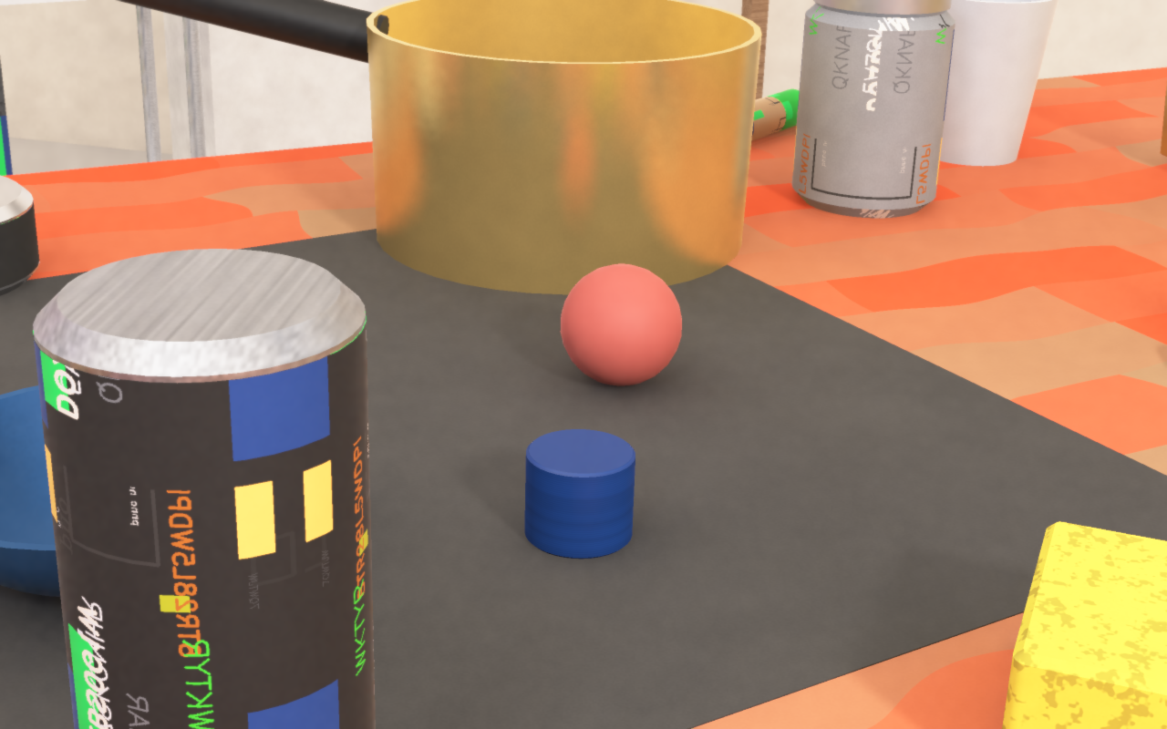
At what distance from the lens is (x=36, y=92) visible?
3.19 m

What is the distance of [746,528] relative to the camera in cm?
48.5

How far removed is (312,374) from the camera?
0.26 meters

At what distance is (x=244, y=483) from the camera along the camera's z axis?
254 mm

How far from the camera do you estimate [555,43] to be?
79.5 cm

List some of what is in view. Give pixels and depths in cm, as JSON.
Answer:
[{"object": "ball", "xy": [621, 324], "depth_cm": 55.7}, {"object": "cylinder", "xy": [579, 493], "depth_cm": 45.6}]

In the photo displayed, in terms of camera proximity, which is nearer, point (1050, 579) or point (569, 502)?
point (1050, 579)

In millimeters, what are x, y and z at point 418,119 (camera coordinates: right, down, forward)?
(-66, -99, 664)

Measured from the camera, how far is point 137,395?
0.25 m

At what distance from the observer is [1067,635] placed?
14.33 inches

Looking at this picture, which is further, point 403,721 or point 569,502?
point 569,502

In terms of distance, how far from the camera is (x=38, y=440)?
48.8 cm

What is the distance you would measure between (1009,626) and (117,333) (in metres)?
0.27

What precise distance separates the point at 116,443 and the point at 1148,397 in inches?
17.07

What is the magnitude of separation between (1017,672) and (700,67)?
0.35 m

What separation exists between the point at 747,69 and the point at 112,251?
11.05 inches

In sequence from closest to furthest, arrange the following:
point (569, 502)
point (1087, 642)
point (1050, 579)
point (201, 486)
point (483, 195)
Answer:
point (201, 486), point (1087, 642), point (1050, 579), point (569, 502), point (483, 195)

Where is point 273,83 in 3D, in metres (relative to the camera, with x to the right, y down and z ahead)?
(-0.365, -0.330, 1.932)
